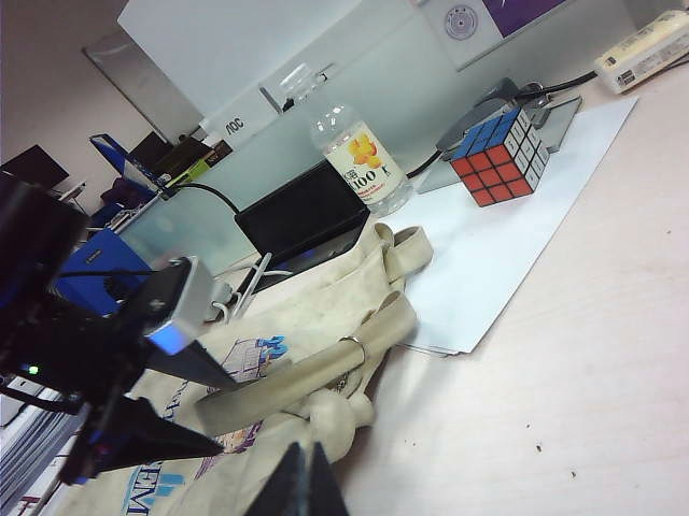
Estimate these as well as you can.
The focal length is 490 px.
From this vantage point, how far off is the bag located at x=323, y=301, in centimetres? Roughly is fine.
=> 51
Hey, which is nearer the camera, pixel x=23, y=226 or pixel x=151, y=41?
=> pixel x=23, y=226
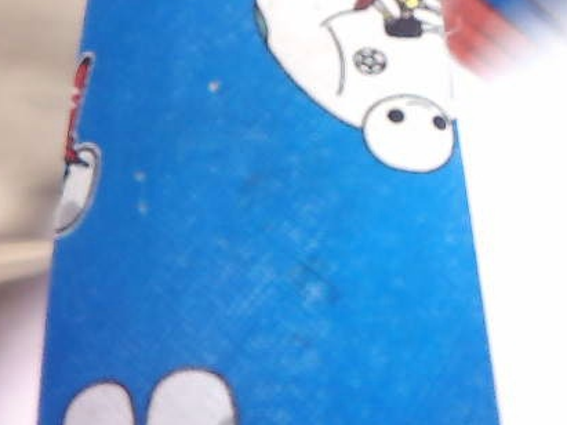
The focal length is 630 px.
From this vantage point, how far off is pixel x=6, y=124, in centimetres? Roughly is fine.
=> 35
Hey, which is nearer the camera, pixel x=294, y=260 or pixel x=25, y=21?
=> pixel x=294, y=260
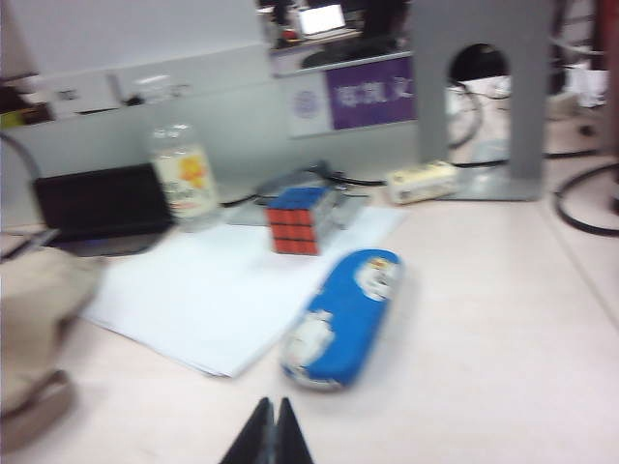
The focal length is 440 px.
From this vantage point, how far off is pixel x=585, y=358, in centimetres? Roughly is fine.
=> 28
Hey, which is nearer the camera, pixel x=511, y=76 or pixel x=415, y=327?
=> pixel x=415, y=327
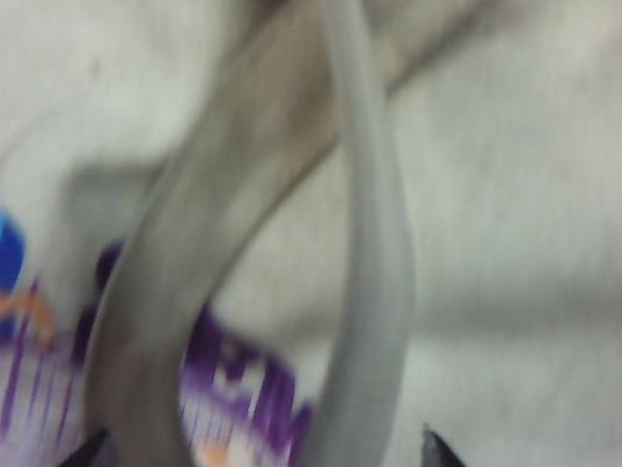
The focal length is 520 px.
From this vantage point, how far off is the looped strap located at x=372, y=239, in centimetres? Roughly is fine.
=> 14
